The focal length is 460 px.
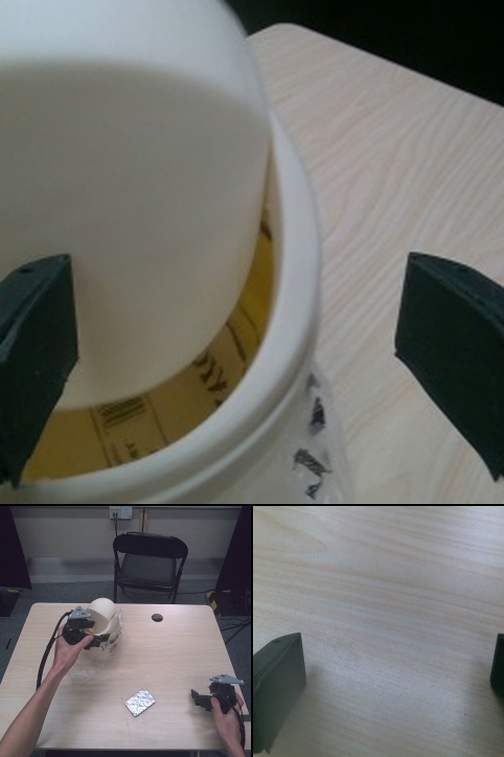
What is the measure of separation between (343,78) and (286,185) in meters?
0.424

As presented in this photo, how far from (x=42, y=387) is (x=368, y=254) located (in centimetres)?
27.8

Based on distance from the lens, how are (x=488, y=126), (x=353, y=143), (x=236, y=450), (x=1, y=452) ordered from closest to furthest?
(x=1, y=452)
(x=236, y=450)
(x=353, y=143)
(x=488, y=126)

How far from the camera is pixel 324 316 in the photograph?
28.8 cm

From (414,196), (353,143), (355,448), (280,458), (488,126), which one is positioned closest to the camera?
(280,458)

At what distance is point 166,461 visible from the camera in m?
0.085

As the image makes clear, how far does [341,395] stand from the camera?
10.01 inches

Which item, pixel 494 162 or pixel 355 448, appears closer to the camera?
pixel 355 448

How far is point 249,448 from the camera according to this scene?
0.097 metres

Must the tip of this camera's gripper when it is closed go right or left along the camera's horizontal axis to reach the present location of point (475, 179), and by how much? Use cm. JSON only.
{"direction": "right", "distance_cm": 18.5}

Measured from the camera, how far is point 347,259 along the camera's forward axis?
0.321 metres

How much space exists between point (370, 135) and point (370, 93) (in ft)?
0.242

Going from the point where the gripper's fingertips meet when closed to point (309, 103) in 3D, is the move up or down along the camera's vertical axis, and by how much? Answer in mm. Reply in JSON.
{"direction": "up", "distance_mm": 150}

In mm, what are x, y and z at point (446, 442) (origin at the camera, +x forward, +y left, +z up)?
(247, -98, -97)

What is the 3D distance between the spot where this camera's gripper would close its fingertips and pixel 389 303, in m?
0.209

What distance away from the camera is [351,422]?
0.805 feet

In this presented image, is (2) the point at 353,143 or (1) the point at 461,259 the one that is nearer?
(1) the point at 461,259

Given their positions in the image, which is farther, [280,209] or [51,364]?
[280,209]

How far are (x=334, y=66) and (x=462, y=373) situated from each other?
1.577 ft

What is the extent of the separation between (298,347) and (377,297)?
0.693 feet

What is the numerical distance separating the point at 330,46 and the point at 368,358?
0.397 m

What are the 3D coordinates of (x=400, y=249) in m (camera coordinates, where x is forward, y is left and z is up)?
(0.334, -0.102, 0.002)

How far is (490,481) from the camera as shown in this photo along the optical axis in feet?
0.778

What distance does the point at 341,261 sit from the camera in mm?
319

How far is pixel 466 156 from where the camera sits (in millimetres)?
418

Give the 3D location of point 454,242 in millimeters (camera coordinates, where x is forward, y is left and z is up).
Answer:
(345, -143, 7)

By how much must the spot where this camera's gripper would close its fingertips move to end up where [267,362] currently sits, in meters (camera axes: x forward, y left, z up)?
(-0.016, -0.008, -0.016)
